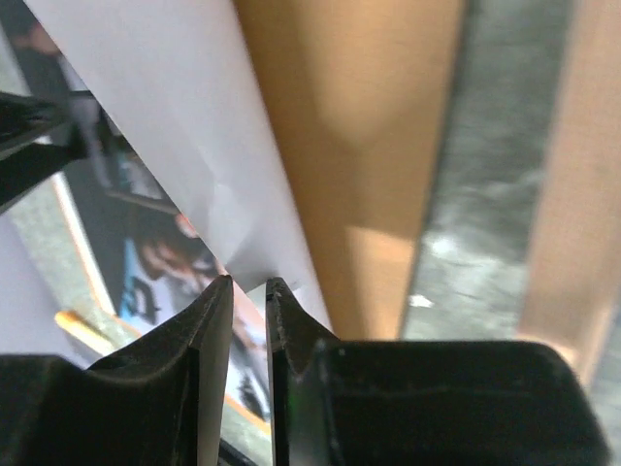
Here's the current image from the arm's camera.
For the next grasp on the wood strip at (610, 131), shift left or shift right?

Right, I think.

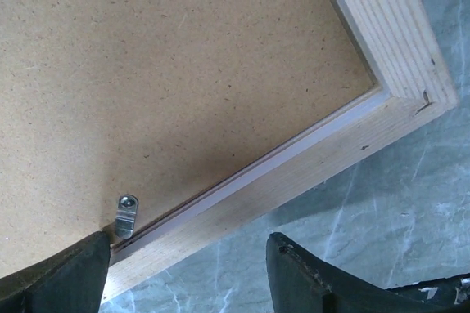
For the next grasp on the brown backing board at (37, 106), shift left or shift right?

Left, I think.

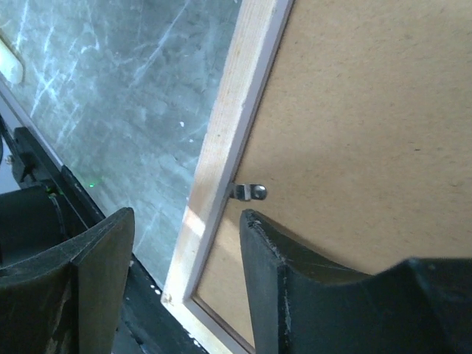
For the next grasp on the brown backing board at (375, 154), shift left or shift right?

Right, I think.

